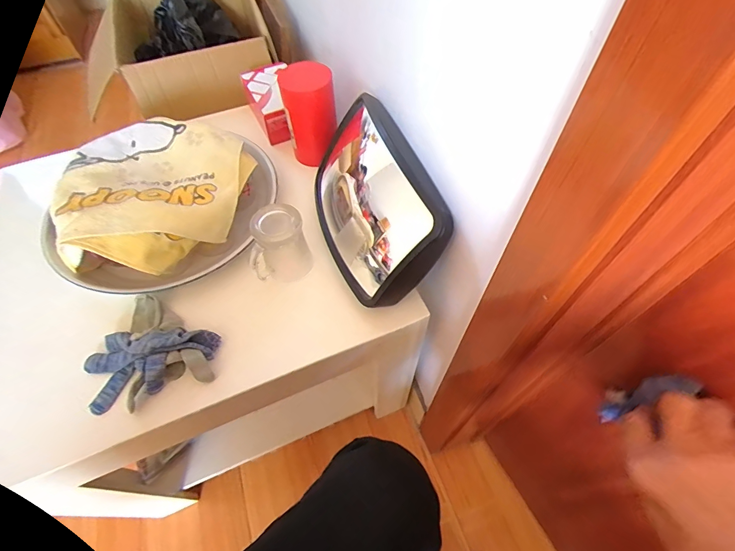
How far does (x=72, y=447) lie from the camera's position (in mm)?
435

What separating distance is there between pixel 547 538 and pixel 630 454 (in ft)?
2.097

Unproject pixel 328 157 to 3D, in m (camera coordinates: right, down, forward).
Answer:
(-0.061, -0.186, 0.599)

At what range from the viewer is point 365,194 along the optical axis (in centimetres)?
59.0

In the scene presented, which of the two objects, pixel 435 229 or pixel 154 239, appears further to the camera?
pixel 154 239

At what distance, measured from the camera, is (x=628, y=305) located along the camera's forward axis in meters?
0.332

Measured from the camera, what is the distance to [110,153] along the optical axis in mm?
595

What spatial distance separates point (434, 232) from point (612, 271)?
0.586 ft

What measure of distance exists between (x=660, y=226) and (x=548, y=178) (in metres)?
0.067

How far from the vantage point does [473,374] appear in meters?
0.466

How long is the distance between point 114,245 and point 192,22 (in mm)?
780

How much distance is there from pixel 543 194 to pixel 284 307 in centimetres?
37.9

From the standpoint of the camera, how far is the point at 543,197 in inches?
9.81

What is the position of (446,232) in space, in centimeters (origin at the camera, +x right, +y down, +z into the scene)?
(8.4, -4.6, 40.5)

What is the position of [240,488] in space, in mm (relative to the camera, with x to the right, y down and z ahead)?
(-290, 487, 867)

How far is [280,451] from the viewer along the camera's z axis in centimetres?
88.9

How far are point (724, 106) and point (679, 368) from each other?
0.283 metres

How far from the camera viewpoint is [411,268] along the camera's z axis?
0.441 m

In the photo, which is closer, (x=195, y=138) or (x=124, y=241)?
(x=124, y=241)

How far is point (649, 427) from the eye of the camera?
1.067ft

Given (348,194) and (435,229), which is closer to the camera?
(435,229)

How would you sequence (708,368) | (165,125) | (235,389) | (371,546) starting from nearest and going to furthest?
(708,368), (371,546), (235,389), (165,125)

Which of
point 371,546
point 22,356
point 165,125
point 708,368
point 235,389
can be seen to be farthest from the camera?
point 165,125
